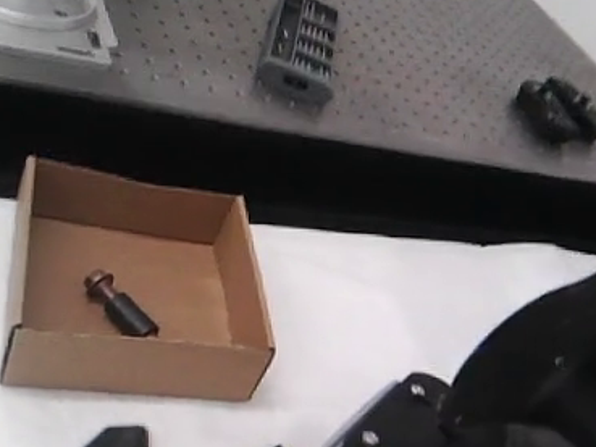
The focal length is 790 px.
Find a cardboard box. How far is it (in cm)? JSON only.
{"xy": [133, 367], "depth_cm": 46.7}
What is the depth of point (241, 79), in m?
0.709
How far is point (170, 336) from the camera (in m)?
0.527
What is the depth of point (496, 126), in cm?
85.9
